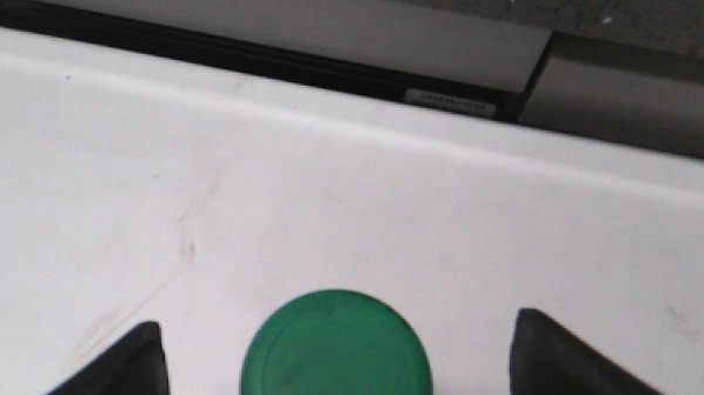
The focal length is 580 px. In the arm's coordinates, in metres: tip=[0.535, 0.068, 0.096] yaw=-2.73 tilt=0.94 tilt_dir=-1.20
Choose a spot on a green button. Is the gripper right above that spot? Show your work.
Green button: at (336, 382)
Where the gripper would land: (348, 360)
Error right in the picture ≈ -0.003 m
Error up in the picture ≈ -0.004 m
Picture right, in the arm's axes = (cos(yaw), sin(yaw)) = (cos(-2.73), sin(-2.73)) = (-0.916, -0.400)
Picture up, in the arm's axes = (-sin(yaw), cos(yaw)) = (0.400, -0.916)
Move = error right × picture right + error up × picture up = -0.003 × (-0.916, -0.400) + (-0.004) × (0.400, -0.916) = (0.001, 0.005) m
Target = tip + move = (0.535, 0.068) + (0.001, 0.005) = (0.536, 0.073) m
Distance to move = √(0.001² + 0.005²) = 0.005 m
Lined up (within 0.02 m)? 0.005 < 0.02, so yes
